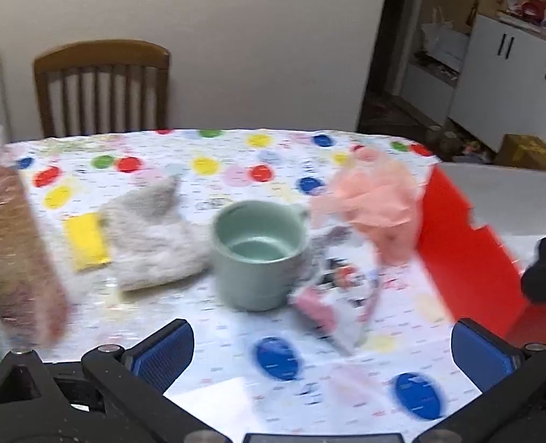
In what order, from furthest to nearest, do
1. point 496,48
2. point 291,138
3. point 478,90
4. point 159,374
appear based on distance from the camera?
point 478,90, point 496,48, point 291,138, point 159,374

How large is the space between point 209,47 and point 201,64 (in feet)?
0.194

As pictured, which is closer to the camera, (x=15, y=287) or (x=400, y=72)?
(x=15, y=287)

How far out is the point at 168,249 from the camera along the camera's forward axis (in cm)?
36.9

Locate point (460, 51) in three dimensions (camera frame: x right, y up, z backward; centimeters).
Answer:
(126.2, 119.1, -237.8)

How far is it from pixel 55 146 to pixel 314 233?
44.1 cm

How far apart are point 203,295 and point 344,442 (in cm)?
32.1

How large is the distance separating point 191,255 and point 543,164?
69.25 inches

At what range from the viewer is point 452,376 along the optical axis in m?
0.309

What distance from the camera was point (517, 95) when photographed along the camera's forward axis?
73.84 inches

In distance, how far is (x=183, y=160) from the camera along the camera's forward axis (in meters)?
0.559

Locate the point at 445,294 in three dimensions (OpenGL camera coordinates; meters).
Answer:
(0.174, -0.074, -0.377)

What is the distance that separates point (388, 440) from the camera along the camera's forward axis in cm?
5.5

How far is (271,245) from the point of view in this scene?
387 millimetres

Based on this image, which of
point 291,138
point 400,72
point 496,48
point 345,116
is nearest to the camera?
point 291,138

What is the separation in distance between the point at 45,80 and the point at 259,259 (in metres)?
1.019

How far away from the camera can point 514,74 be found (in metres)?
1.875

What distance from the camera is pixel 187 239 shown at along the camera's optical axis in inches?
14.89

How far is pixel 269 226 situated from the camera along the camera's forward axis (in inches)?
14.92

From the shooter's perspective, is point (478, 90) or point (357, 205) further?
point (478, 90)

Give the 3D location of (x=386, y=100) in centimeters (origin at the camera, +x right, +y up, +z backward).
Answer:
(88.5, 97.6, -302.0)

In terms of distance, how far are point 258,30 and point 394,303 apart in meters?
1.050

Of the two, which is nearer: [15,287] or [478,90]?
[15,287]
